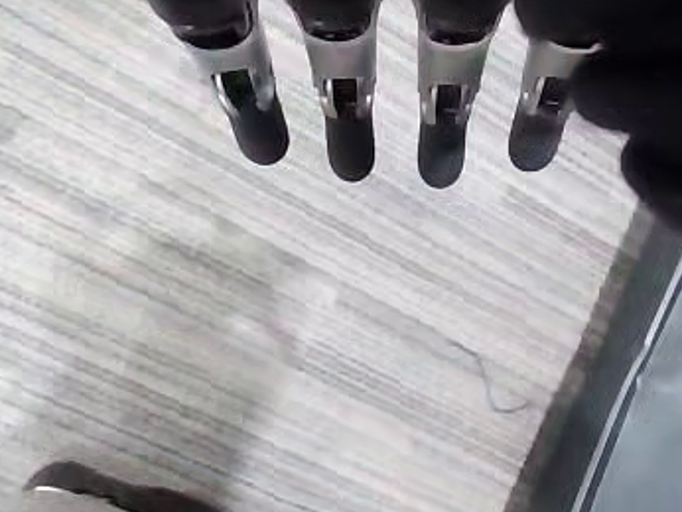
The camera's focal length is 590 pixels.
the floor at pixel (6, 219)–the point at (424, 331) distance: 37.0 cm.
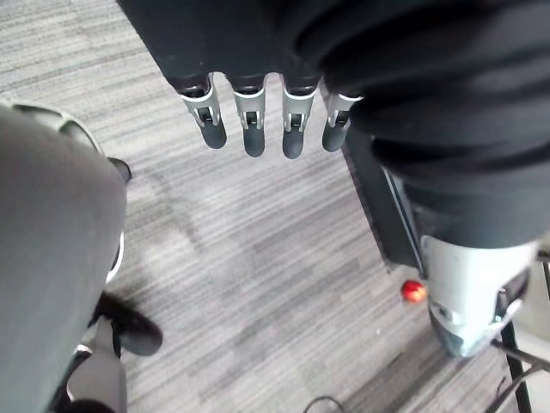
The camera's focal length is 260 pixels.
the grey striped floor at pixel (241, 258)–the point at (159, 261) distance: 17.4 cm.
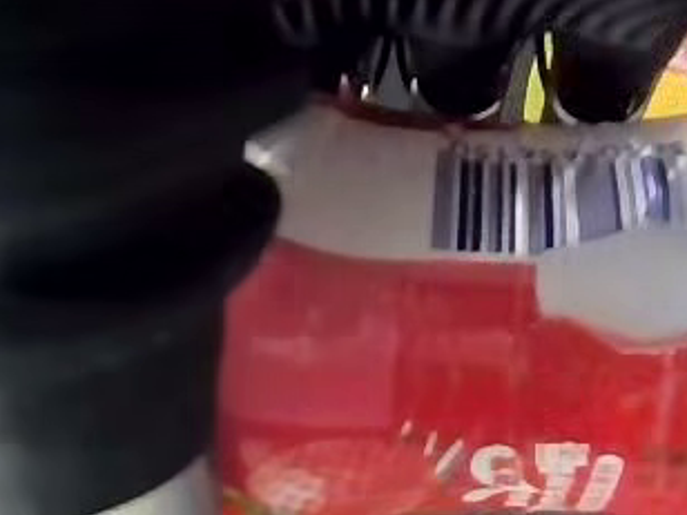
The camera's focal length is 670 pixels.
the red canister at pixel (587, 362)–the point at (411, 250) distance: 2.5 cm.
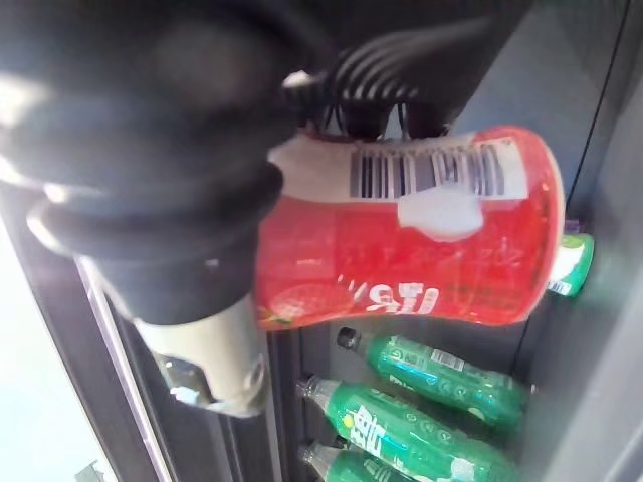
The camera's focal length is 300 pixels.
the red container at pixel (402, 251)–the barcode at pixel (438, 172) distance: 2.1 cm.
